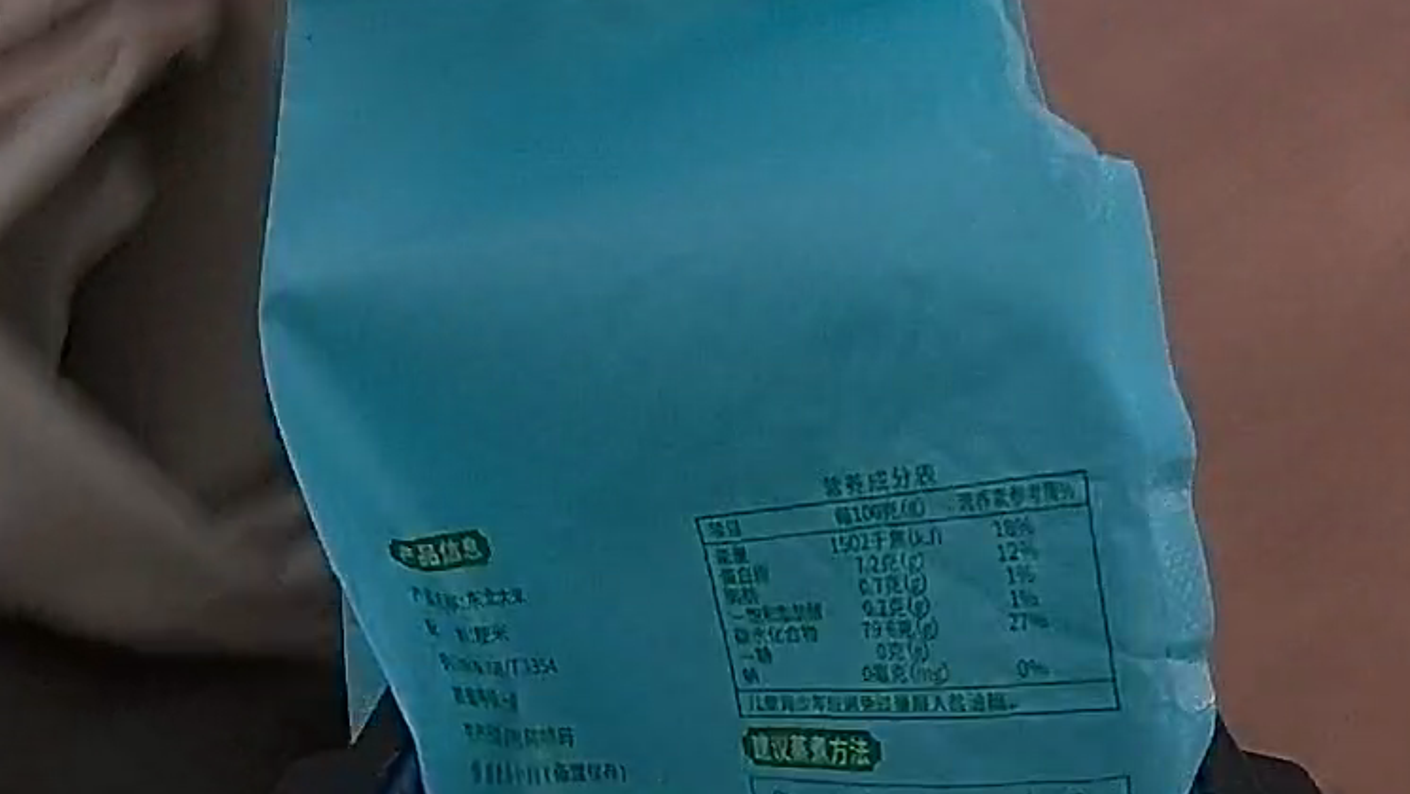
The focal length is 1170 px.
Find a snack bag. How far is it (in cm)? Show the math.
Position in the image: (709, 426)
Opposite edges: (329, 557), (1190, 421)
Size in the image = sqrt((1190 - 329)**2 + (557 - 421)**2) = 872 px
Actual size ~ 7.3 cm
Depth = focal length * actual size / size in the image = 1170 * 7.3 / 872 = 9.8 cm
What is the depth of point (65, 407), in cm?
55.9
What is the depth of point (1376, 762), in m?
0.215
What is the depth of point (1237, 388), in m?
0.233
